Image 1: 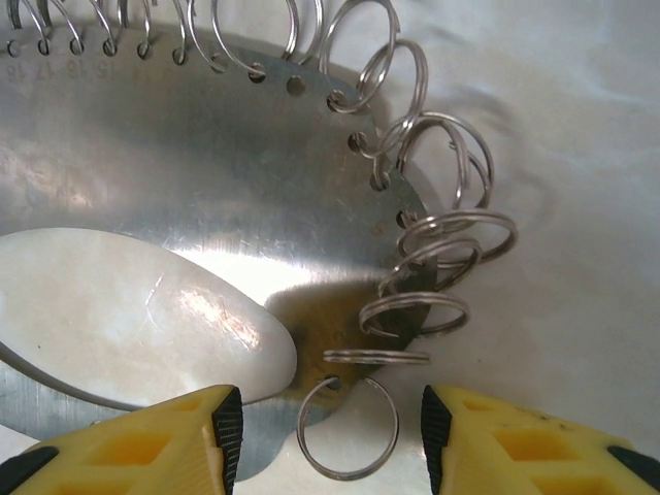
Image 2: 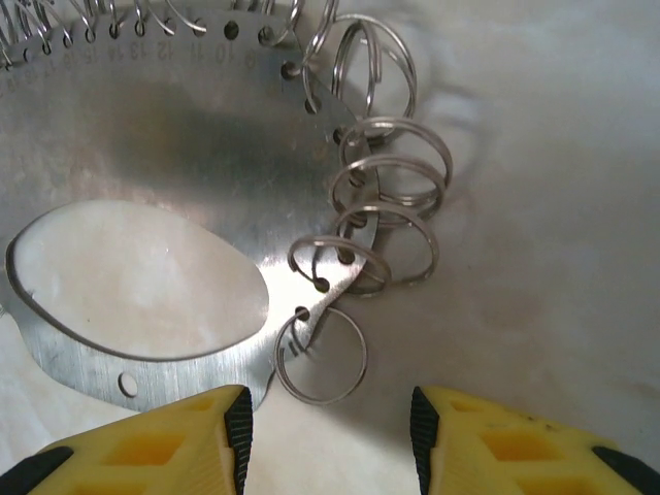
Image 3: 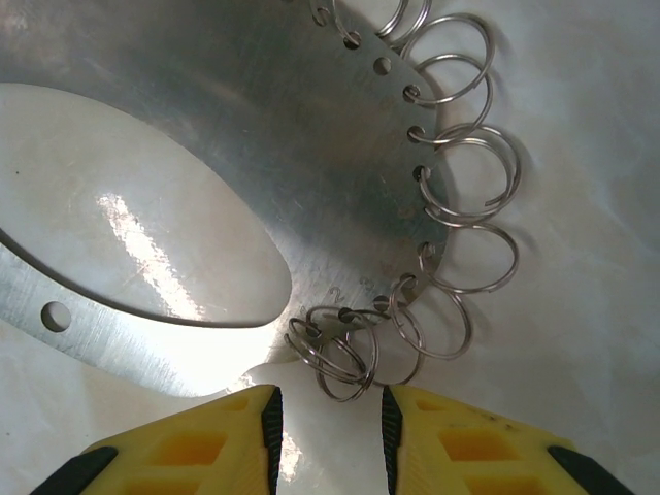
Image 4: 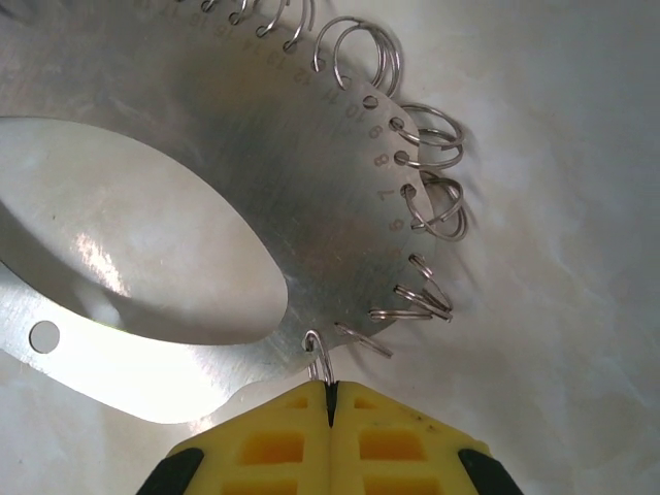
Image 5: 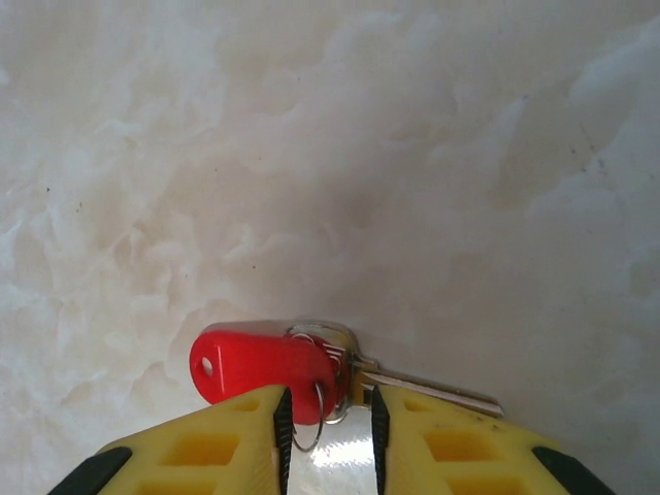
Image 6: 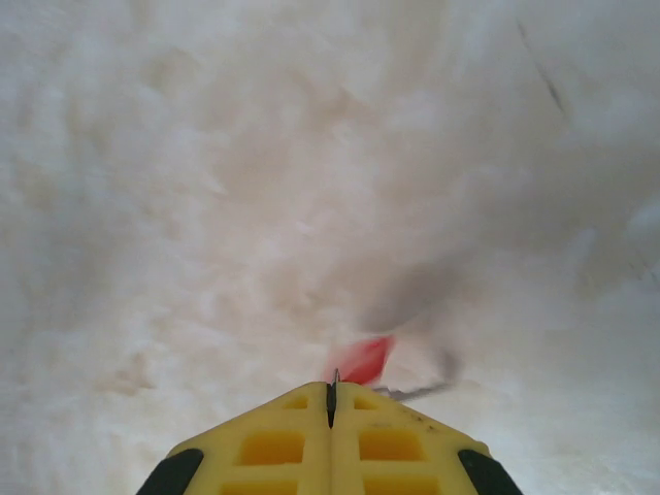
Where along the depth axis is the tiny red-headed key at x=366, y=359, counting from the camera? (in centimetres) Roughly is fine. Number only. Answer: 16
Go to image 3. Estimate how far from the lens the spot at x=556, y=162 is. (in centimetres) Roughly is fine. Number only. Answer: 10
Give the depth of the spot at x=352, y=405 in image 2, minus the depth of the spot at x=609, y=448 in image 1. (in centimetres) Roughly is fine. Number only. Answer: 4
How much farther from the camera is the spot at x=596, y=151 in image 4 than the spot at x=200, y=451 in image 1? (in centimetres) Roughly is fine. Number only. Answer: 6
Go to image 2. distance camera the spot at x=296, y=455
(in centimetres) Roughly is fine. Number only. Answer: 11
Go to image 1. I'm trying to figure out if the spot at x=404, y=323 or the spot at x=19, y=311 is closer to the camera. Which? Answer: spot at x=404, y=323
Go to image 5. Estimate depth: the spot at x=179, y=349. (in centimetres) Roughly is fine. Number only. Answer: 12
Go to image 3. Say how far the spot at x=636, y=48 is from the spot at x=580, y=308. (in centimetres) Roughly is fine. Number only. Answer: 7
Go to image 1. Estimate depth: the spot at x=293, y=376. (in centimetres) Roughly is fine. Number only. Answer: 10
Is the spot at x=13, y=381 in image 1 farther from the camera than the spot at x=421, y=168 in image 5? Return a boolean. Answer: true
